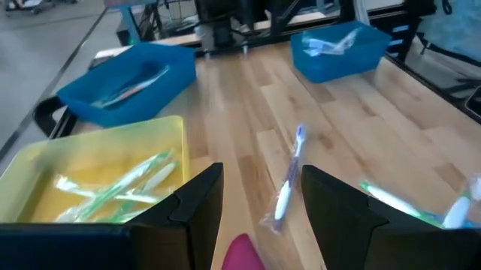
From the hand's current position, the yellow bin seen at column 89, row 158 is to the left.
The horizontal offset in the image from the tool tip to the toothbrush seen at column 301, row 134 is 88 mm right.
To be level with the toothbrush seen at column 301, row 134, the gripper must still advance 285 mm.
